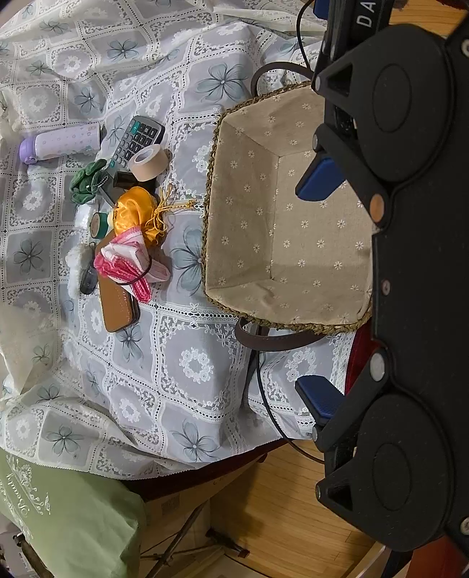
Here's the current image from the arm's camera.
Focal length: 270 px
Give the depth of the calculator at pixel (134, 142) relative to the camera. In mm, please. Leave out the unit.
349
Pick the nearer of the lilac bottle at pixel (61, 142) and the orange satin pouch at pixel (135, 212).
orange satin pouch
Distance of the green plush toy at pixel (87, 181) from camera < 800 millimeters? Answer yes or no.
Yes
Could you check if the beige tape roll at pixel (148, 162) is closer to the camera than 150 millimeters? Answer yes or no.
No
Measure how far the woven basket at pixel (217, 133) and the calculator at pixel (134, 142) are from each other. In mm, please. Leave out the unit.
162
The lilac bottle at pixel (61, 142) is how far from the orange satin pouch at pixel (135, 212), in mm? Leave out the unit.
328
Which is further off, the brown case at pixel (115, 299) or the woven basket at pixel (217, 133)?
brown case
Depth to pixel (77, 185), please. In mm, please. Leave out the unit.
386
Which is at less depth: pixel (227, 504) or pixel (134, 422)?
pixel (134, 422)
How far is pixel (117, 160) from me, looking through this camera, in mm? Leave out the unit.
374
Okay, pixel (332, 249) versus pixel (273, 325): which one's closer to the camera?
pixel (273, 325)
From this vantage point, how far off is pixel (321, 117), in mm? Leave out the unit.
232
